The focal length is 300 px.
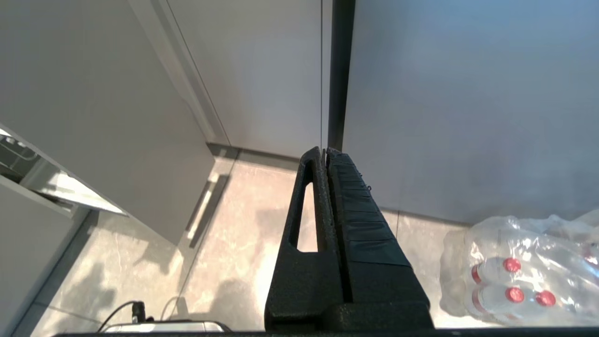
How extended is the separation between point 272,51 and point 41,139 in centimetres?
42.1

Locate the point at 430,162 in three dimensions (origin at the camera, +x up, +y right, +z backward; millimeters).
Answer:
(13, 290, -665)

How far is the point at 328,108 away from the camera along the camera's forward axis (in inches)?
28.45

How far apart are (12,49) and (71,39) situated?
0.08 metres

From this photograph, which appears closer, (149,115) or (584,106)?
(584,106)

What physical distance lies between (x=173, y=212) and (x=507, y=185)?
0.81 m

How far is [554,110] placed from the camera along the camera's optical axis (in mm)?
473

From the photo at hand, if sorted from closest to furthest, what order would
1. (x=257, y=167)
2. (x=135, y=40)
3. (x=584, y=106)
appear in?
(x=584, y=106) < (x=135, y=40) < (x=257, y=167)

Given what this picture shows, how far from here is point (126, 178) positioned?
61.2 cm

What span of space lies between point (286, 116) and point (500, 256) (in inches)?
24.67

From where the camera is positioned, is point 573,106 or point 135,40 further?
point 135,40

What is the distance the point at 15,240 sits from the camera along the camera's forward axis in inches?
29.28

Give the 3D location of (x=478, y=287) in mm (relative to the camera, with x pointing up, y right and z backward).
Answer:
(-299, 448, -742)

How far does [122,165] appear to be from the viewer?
1.955ft

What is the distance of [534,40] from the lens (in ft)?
1.29

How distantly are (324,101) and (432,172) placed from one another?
0.30m

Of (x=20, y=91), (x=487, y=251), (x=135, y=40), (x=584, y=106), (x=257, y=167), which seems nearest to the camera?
(x=20, y=91)

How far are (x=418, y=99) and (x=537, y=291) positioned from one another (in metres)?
0.49

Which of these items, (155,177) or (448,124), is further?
(155,177)

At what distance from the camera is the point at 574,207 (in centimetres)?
67.3

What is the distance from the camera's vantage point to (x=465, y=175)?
671 millimetres

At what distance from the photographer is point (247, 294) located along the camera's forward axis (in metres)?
0.85

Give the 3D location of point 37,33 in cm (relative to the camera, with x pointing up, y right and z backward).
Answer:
(18.4, -35.9, -40.3)
